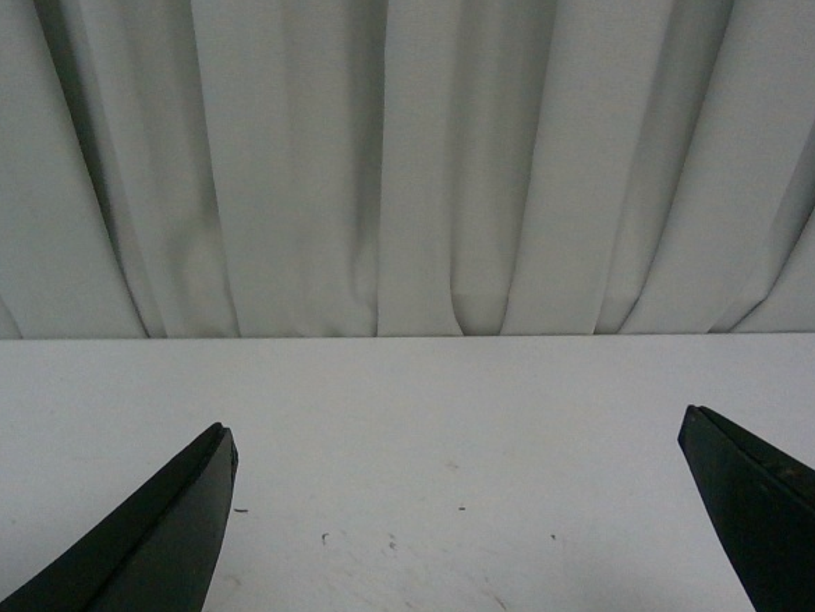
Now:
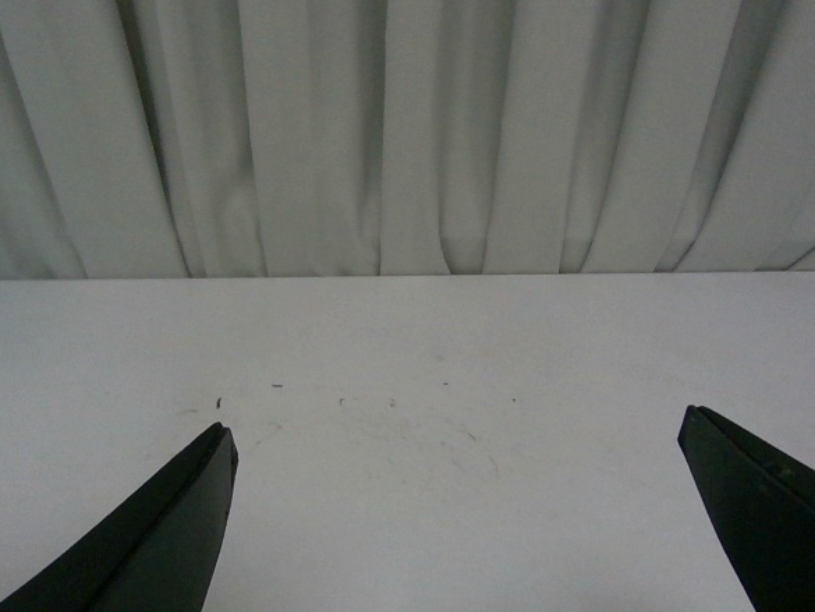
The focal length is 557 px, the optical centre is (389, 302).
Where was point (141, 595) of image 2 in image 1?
on the gripper
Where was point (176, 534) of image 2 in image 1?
on the gripper
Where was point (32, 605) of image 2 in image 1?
on the gripper
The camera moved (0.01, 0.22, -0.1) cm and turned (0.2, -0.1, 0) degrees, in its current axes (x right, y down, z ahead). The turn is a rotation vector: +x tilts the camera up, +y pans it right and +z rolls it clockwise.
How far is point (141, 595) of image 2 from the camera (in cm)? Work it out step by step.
In image 1: it moves with the camera, so can't triangulate
Estimated depth ≈ 7.1 cm
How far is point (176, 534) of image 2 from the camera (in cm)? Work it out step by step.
In image 1: it moves with the camera, so can't triangulate
Estimated depth ≈ 7.9 cm
